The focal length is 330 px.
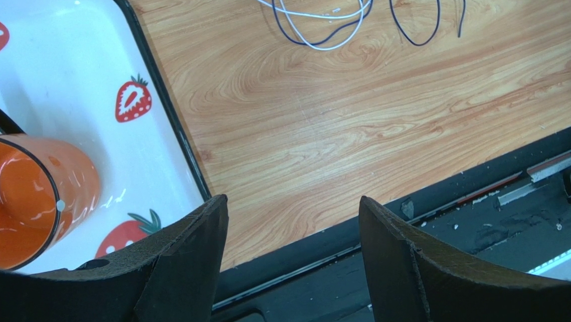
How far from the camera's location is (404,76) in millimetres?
351

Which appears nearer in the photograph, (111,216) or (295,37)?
(111,216)

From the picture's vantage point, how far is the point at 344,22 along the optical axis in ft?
1.092

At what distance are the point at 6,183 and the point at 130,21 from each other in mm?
169

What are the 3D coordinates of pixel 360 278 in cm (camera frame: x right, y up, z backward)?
(8.3, -13.0, -35.6)

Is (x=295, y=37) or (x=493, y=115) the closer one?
(x=295, y=37)

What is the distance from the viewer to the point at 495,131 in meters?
0.380

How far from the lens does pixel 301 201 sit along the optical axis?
339 mm

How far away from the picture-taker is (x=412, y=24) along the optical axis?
1.141 feet

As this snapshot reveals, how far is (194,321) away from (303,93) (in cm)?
26.2

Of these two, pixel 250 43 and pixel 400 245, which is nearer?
pixel 400 245

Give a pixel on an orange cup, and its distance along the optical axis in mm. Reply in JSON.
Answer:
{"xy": [22, 206], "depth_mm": 278}

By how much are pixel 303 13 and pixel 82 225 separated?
0.942 ft

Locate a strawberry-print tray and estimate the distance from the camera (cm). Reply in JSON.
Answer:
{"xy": [67, 78], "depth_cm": 28.3}

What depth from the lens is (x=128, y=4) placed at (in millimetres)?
277

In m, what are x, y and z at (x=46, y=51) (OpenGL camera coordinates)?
(-0.202, 0.092, -0.278)

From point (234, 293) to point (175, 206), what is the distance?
11.0 centimetres

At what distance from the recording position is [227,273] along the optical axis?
0.332 meters

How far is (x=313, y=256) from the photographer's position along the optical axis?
13.82 inches
